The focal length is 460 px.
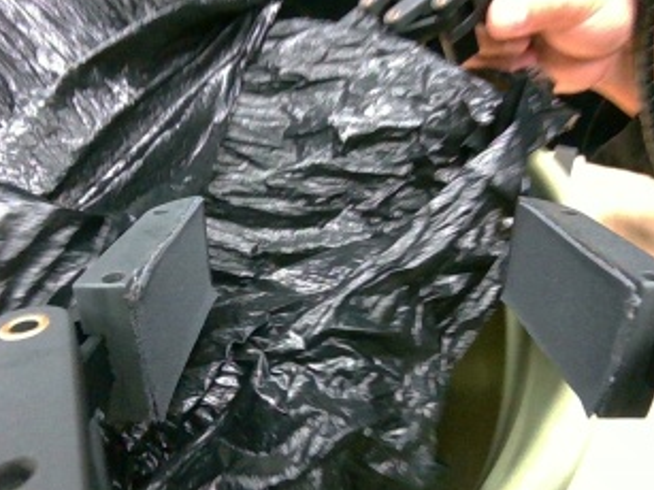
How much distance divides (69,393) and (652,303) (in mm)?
86

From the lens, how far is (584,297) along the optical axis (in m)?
0.08

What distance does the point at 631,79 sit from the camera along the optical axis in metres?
0.28

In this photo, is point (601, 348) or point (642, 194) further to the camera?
point (642, 194)

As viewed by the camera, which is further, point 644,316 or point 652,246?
point 652,246

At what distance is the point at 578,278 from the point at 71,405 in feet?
0.28

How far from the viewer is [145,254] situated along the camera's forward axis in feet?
0.27

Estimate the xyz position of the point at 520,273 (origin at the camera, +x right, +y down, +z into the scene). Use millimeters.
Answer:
(44, 7, 104)

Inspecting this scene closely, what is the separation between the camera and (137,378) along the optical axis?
7.8 cm

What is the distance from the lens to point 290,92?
16.1 centimetres

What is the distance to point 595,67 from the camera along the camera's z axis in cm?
26.8

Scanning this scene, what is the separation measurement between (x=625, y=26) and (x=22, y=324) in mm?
303

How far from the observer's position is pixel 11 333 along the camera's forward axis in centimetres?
7.0

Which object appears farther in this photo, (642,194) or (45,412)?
(642,194)

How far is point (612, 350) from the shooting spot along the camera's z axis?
7.6 centimetres

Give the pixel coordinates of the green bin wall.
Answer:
(518, 414)

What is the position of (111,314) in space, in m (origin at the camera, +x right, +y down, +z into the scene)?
(-0.035, 0.011, 0.075)
